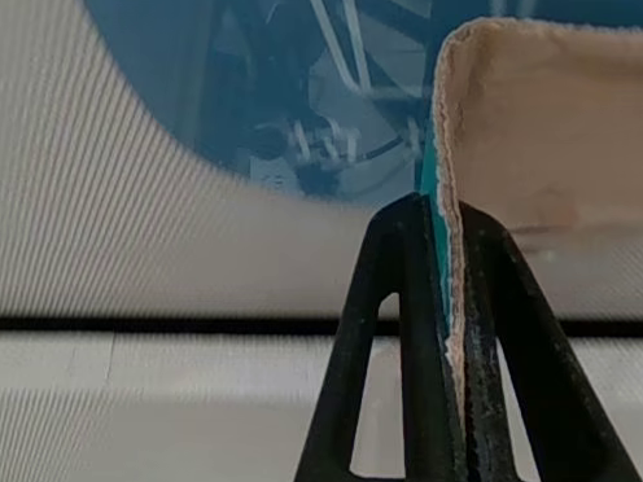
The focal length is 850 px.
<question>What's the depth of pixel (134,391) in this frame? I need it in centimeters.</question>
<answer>Approximately 20.8 cm.</answer>
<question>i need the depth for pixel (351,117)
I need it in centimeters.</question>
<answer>Somewhere near 13.3 cm.</answer>
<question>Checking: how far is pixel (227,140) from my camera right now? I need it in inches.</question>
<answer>Depth: 5.6 in.</answer>
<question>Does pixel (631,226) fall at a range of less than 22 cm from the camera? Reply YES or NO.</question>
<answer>YES</answer>
